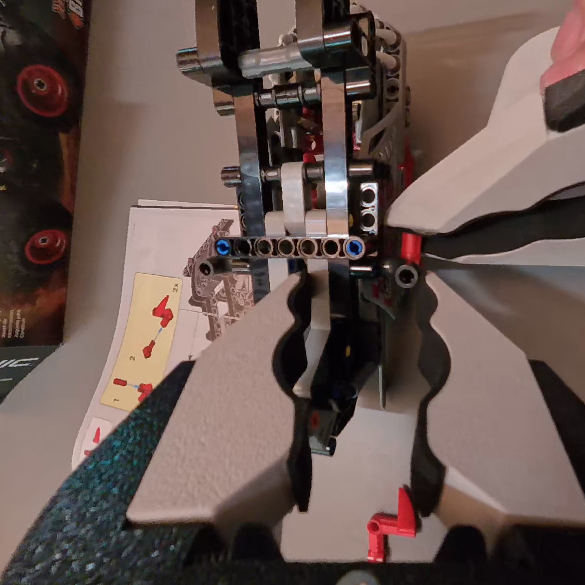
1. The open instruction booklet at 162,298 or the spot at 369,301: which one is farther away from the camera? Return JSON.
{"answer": "open instruction booklet at 162,298"}
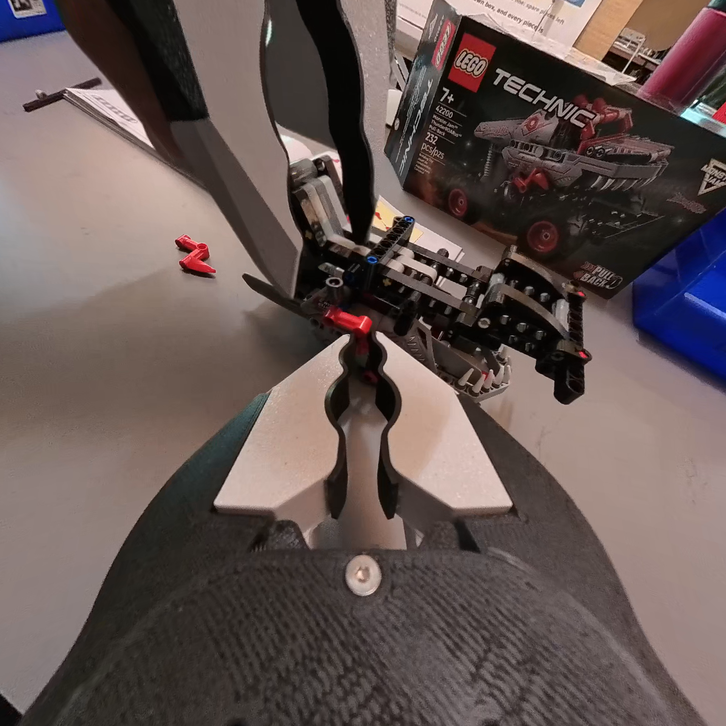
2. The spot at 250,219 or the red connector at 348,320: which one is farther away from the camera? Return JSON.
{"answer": "red connector at 348,320"}
